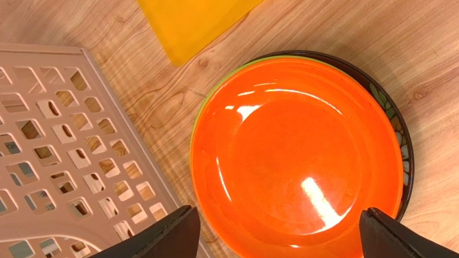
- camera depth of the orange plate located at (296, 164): 25 cm
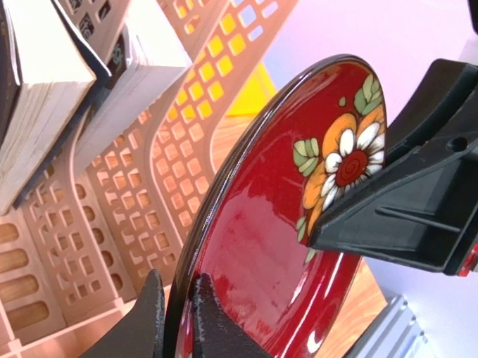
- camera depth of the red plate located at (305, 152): 18 cm
